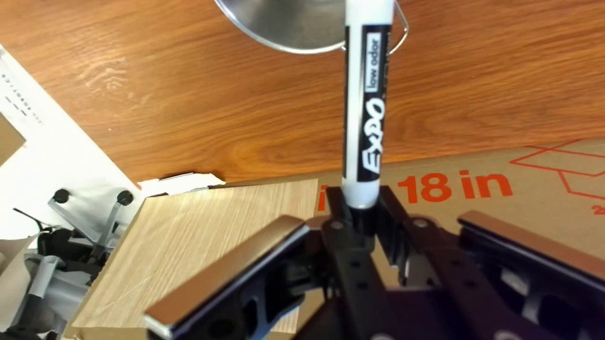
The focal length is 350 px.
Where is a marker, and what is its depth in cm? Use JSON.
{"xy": [368, 15], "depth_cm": 12.0}
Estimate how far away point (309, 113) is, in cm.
30.1
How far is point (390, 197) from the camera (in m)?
0.154
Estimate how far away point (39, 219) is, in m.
2.240
